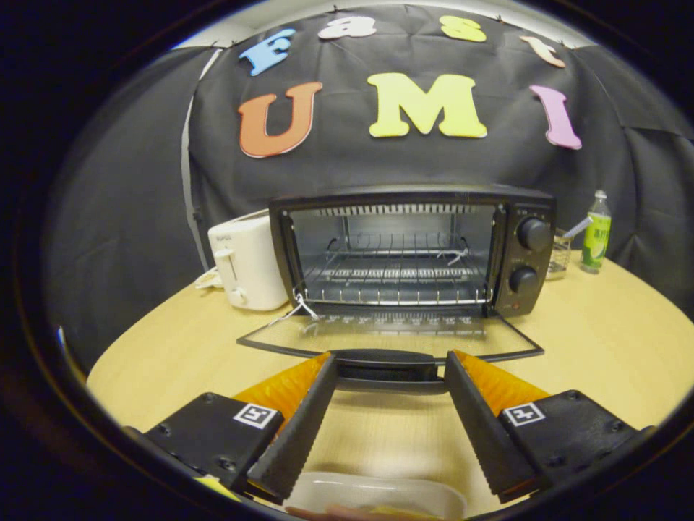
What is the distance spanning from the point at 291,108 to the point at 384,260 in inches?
25.84

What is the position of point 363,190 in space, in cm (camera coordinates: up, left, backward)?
(7.9, -1.5, -22.6)

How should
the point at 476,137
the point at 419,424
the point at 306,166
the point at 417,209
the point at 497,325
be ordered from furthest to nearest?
the point at 306,166 → the point at 476,137 → the point at 497,325 → the point at 417,209 → the point at 419,424

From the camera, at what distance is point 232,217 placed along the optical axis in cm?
74.8

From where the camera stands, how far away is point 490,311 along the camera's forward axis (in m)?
0.233

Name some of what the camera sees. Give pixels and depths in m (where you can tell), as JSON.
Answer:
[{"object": "green-labelled bottle", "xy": [597, 235]}, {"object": "table", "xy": [617, 340]}, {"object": "white dish", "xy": [375, 496]}, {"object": "black toaster oven", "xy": [527, 217], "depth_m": 0.181}, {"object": "small glass jar", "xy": [559, 255]}, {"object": "white pop-up toaster", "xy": [249, 260], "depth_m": 0.320}]

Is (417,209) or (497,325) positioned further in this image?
(497,325)

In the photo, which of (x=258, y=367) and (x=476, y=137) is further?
(x=476, y=137)

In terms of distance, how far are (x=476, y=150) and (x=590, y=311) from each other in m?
0.536

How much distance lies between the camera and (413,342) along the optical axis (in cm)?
25.0

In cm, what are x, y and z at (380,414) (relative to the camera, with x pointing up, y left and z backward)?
(-15.5, -2.2, -16.5)

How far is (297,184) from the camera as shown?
0.658 m

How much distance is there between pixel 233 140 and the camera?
662mm

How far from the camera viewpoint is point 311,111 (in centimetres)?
59.1

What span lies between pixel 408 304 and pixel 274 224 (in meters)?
0.192

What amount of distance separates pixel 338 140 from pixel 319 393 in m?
0.681

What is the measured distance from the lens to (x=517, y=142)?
45.9cm

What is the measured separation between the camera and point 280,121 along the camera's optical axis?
61.7cm
